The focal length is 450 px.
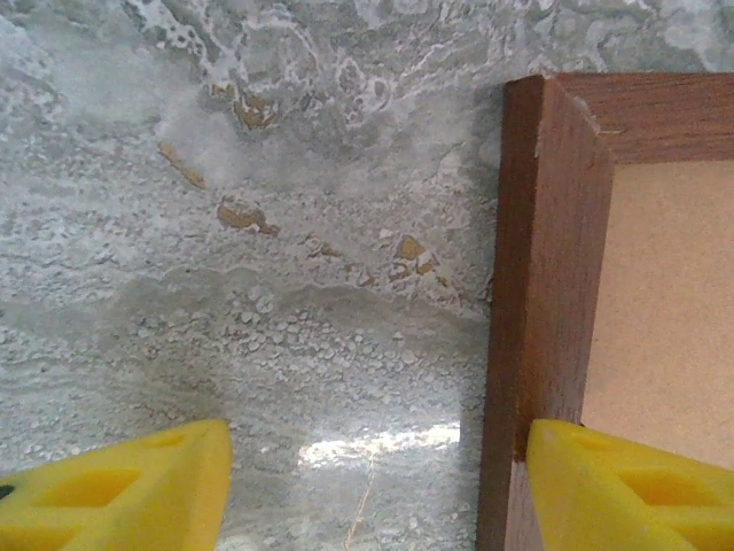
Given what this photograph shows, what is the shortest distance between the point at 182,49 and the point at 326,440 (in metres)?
0.084

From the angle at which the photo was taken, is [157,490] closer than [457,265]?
Yes

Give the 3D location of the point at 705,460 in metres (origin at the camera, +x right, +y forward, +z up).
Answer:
(0.091, 0.121, -0.050)

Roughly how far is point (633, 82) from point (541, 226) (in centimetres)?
2.9

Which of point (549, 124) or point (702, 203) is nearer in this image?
point (549, 124)

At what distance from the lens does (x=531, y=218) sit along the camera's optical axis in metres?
0.081

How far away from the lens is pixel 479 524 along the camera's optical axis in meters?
0.116

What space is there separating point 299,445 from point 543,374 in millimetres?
56

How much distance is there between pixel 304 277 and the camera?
0.300ft

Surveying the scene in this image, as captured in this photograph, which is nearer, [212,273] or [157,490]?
[157,490]

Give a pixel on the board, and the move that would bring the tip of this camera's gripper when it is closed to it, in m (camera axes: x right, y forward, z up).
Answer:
(671, 310), offset (0.068, 0.011, 0.027)

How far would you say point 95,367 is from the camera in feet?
0.297

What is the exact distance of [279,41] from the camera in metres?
0.078

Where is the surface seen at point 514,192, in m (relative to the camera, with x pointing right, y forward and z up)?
(0.027, 0.086, 0.016)

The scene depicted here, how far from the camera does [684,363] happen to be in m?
0.110

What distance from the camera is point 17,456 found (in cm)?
9.3

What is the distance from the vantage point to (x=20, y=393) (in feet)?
0.294
